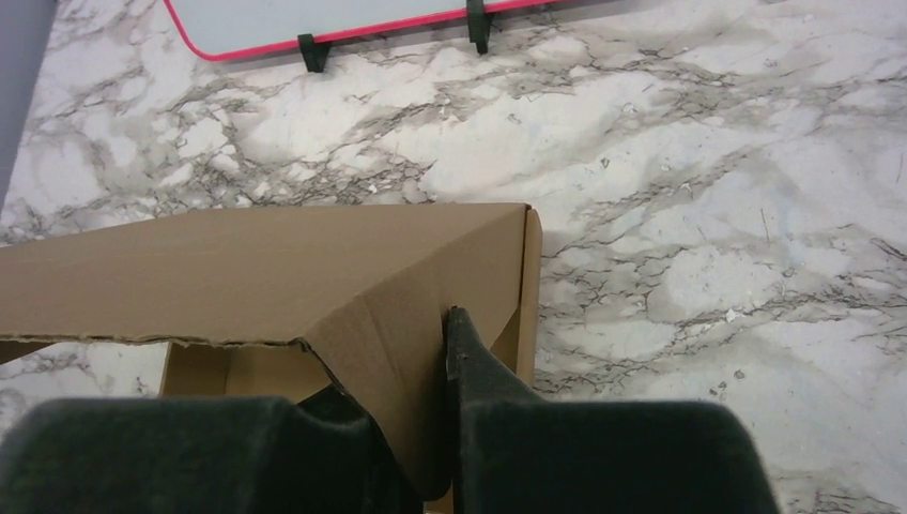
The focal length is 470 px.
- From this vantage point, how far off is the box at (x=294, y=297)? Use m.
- Roughly 0.090 m
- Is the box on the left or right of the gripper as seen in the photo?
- Left
